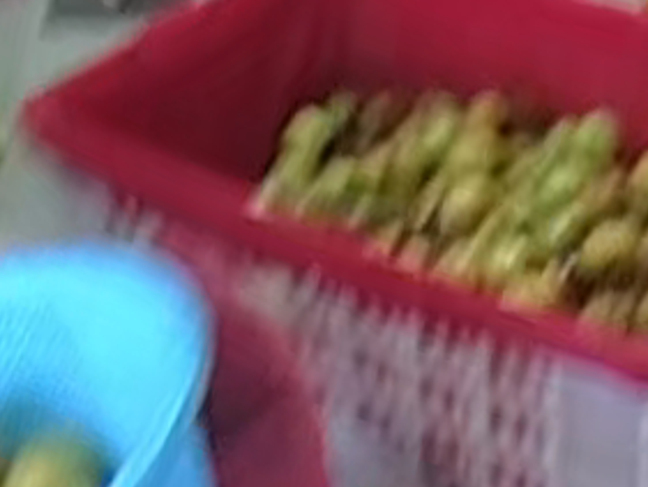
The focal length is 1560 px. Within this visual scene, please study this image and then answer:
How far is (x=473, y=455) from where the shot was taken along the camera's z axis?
2.956 feet

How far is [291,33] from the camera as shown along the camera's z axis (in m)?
1.14

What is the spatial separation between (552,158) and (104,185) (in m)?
0.33

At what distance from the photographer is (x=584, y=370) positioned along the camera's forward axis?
827mm

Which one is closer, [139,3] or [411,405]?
[411,405]

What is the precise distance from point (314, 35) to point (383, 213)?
0.460ft

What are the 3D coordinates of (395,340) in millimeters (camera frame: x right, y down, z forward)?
(42, 56, 905)

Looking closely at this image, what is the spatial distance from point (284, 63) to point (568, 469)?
0.42 meters

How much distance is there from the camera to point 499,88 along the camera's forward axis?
1.19 meters

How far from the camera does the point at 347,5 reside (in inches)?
45.51

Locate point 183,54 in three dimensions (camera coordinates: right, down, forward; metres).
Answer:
(-0.099, -0.135, 1.130)

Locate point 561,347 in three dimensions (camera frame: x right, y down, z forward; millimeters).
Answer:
(126, 55, 823)

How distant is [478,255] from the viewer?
3.530 feet

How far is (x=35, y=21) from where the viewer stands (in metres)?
1.74

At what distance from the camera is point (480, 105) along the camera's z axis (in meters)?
1.16

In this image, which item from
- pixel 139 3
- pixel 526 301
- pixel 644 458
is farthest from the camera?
pixel 139 3

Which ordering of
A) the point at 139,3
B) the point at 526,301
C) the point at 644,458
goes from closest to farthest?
1. the point at 644,458
2. the point at 526,301
3. the point at 139,3

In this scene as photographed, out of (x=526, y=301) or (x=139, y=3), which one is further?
(x=139, y=3)

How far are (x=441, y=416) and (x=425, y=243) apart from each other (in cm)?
20.7

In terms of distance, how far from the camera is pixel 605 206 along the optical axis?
1099 millimetres

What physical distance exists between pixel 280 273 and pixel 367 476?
0.441 ft
